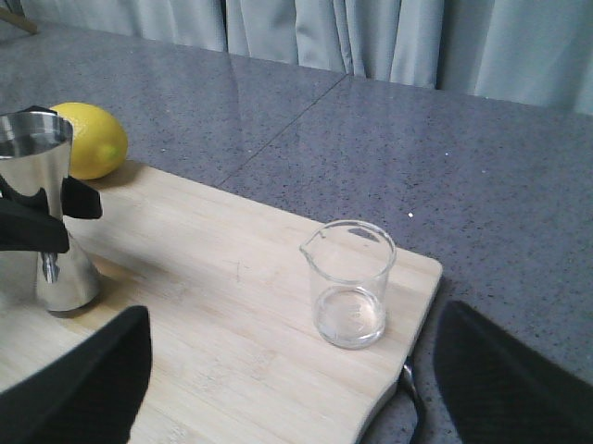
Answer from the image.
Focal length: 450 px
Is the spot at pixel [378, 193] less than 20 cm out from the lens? No.
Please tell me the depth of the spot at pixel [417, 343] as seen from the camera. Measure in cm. The spot at pixel [417, 343] appears at a camera distance of 28.7 cm.
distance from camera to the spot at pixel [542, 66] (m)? The camera is separated from the spot at pixel [542, 66] by 0.514 m.
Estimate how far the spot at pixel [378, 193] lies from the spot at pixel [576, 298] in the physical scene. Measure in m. The actual distance between the spot at pixel [576, 298] and the spot at pixel [378, 193] is close to 0.172 m.
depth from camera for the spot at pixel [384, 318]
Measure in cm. The depth of the spot at pixel [384, 318] is 27.2 cm.
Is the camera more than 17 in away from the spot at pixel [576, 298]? No.
